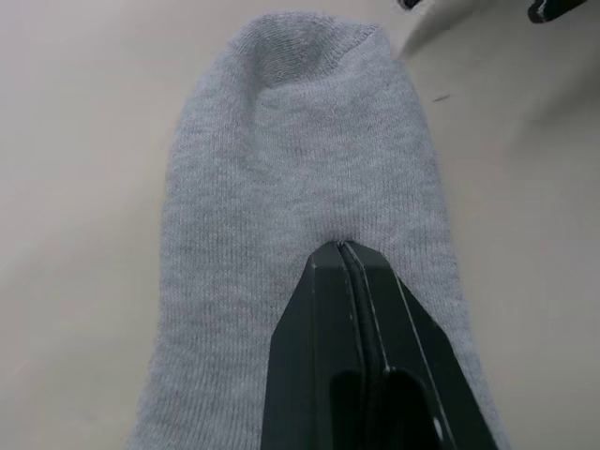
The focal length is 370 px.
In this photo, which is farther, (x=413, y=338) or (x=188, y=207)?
(x=188, y=207)

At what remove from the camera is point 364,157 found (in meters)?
0.106

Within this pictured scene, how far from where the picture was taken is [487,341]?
0.083m

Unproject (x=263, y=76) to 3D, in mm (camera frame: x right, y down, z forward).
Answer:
(-12, -50, 125)

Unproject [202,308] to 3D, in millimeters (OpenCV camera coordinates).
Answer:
(-23, 20, 87)

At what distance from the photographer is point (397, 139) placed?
107mm

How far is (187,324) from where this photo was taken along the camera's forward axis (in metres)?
0.085

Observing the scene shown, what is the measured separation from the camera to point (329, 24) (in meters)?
0.127

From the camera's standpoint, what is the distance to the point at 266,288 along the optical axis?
0.091m

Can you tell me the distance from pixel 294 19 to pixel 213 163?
0.062 meters

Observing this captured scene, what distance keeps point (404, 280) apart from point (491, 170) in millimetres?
45

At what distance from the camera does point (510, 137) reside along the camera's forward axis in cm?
11.1

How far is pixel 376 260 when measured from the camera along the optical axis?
78 millimetres

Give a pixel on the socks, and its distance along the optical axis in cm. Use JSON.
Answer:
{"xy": [300, 140], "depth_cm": 11.3}

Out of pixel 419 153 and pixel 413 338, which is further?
pixel 419 153

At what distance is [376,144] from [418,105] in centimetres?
2.2

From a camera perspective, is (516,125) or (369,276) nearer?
(369,276)

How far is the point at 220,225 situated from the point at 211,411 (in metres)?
0.044
